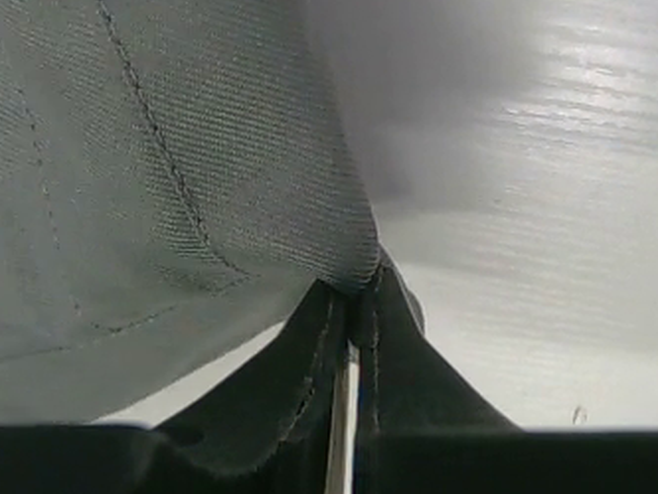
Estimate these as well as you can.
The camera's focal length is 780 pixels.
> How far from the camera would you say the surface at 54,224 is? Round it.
19cm
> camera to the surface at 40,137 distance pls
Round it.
18cm
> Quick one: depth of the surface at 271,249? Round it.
16cm
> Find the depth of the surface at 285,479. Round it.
6cm
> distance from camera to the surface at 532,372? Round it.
22cm
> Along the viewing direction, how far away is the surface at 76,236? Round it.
19cm
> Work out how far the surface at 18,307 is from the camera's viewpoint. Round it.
22cm
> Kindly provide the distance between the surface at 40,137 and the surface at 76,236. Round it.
3cm
